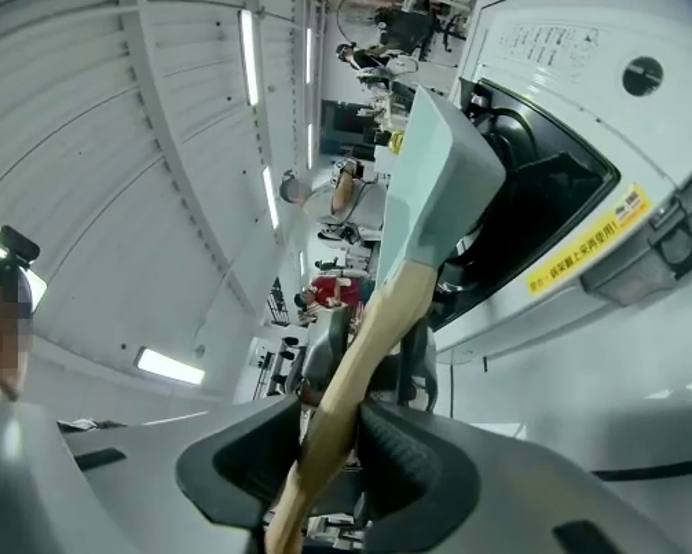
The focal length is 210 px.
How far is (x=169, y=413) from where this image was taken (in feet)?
6.108

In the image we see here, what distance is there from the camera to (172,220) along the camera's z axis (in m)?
1.876

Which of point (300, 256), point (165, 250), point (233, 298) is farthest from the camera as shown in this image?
point (300, 256)

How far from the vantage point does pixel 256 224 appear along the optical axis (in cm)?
371.2

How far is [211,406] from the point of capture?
9.426 ft

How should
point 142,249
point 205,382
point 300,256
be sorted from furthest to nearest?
1. point 300,256
2. point 205,382
3. point 142,249

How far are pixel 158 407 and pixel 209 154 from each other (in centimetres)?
325.8

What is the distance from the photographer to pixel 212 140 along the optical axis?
213.3cm

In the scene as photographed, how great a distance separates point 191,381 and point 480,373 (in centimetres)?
294.0

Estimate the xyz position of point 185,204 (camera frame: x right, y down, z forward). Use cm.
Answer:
(-185.9, -89.9, 200.7)

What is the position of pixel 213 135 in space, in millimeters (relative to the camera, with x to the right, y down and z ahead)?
(-1636, -1852, 2121)

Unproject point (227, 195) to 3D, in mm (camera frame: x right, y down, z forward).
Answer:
(-1747, -1252, 2777)

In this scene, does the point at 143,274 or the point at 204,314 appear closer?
the point at 143,274

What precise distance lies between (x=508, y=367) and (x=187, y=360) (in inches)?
133.06

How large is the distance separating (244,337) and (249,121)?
4.017 meters

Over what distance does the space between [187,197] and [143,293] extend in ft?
3.796

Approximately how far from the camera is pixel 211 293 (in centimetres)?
282.8

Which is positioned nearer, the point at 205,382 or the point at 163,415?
the point at 163,415

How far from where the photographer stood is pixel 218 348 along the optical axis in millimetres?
3076

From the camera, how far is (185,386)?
2.050m

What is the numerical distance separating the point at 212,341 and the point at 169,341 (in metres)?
0.944

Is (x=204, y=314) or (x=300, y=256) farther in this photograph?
(x=300, y=256)

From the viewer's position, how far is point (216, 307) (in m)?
2.952
